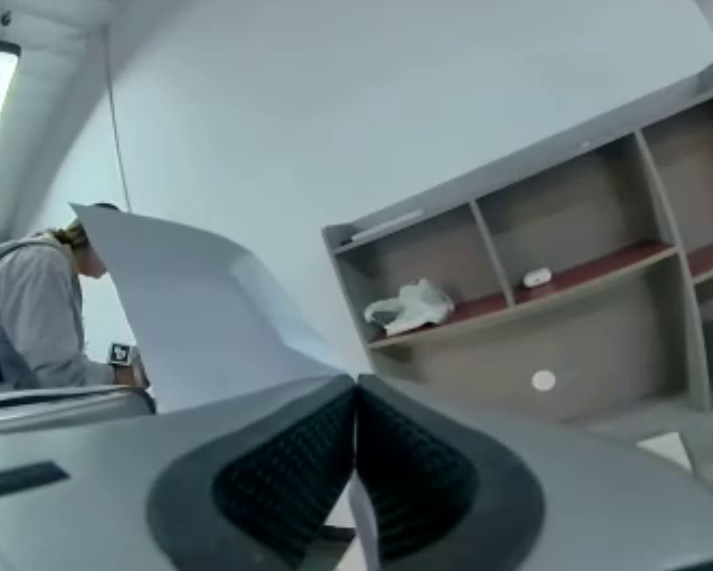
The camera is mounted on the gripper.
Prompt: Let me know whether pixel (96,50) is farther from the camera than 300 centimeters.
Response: no

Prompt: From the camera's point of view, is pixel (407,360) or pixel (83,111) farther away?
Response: pixel (83,111)

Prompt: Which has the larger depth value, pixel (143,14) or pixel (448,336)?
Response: pixel (143,14)

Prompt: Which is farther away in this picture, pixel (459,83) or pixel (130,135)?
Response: pixel (130,135)

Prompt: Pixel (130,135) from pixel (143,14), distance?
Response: 59.4 centimeters

